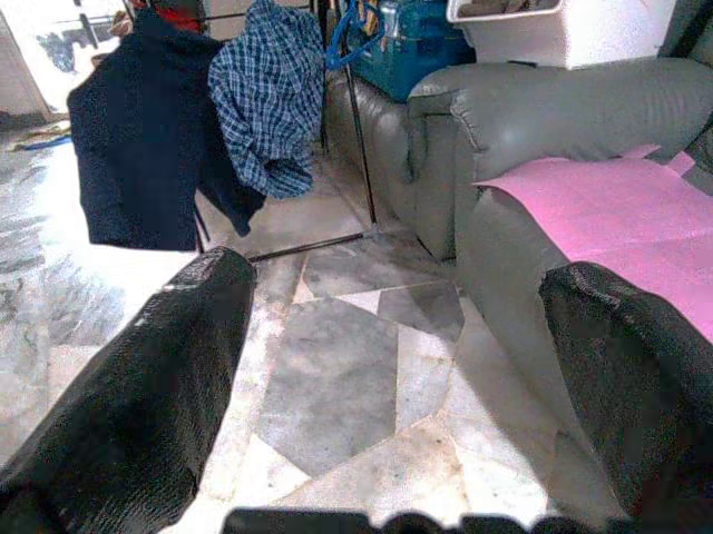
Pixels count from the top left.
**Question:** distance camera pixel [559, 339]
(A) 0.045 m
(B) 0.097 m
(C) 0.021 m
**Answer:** (B) 0.097 m

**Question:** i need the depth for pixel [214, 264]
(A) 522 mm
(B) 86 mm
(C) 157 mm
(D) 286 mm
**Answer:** (B) 86 mm

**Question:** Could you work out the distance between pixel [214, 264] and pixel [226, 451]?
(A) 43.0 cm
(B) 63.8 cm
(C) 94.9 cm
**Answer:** (C) 94.9 cm

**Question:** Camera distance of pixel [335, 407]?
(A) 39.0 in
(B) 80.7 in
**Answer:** (A) 39.0 in

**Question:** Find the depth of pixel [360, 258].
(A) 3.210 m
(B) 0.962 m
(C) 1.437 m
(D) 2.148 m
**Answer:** (C) 1.437 m

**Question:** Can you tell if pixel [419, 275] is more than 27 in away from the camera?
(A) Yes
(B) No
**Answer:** (A) Yes

